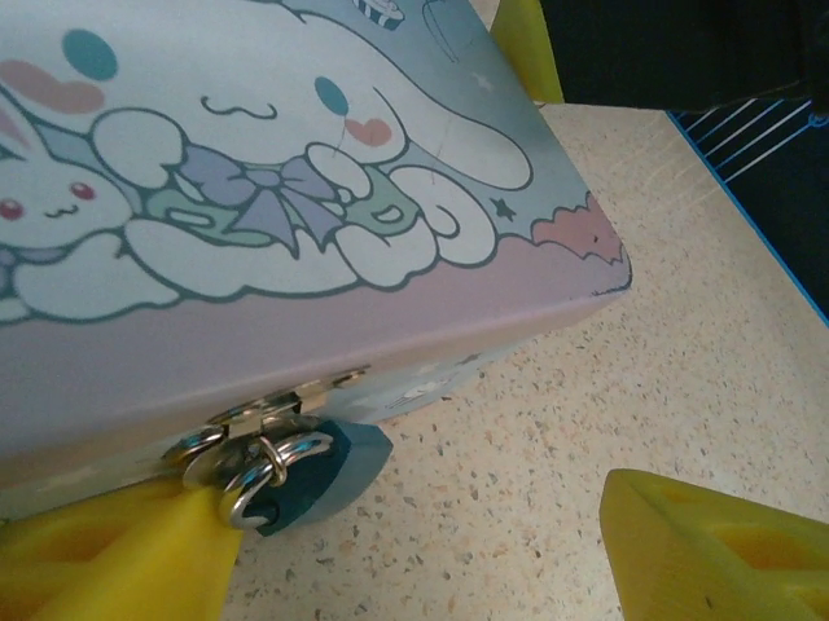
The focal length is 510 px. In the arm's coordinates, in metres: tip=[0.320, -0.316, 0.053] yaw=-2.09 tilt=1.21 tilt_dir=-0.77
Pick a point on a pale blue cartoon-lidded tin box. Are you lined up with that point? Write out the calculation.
Pale blue cartoon-lidded tin box: at (259, 194)
Going straight down, the gripper lands at: (326, 539)
Gap right in the picture ~ -0.047 m
Gap up in the picture ~ 0.018 m
Picture right, in the arm's axes = (cos(yaw), sin(yaw)) = (cos(-2.09), sin(-2.09)) = (-0.496, -0.868)
Picture up, in the arm's axes = (-sin(yaw), cos(yaw)) = (0.868, -0.496)
Move = gap right * picture right + gap up * picture up = -0.047 * (-0.496, -0.868) + 0.018 * (0.868, -0.496) = (0.039, 0.032) m
Target = tip + move = (0.320, -0.316) + (0.039, 0.032) = (0.359, -0.284) m
Distance to move = sqrt(0.039**2 + 0.032**2) = 0.050 m
Lined up (within 0.02 m)? 0.050 >= 0.02, so no
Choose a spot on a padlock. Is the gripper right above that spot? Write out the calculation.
Padlock: at (305, 481)
Going straight down, the gripper lands at: (326, 539)
Gap right in the picture ~ -0.021 m
Gap up in the picture ~ 0.000 m
Picture right, in the arm's axes = (cos(yaw), sin(yaw)) = (cos(-2.09), sin(-2.09)) = (-0.496, -0.868)
Picture up, in the arm's axes = (-sin(yaw), cos(yaw)) = (0.868, -0.496)
Move = gap right * picture right + gap up * picture up = -0.021 * (-0.496, -0.868) + 0.000 * (0.868, -0.496) = (0.010, 0.018) m
Target = tip + move = (0.320, -0.316) + (0.010, 0.018) = (0.330, -0.298) m
Distance to move = sqrt(0.010**2 + 0.018**2) = 0.021 m
Lined up (within 0.02 m)? 0.021 >= 0.02, so no
